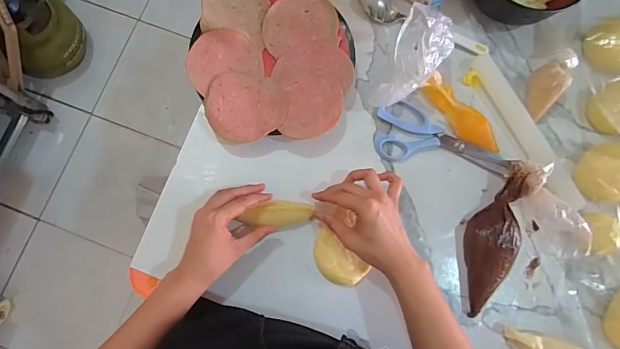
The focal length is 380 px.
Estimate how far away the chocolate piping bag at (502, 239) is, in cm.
45.7
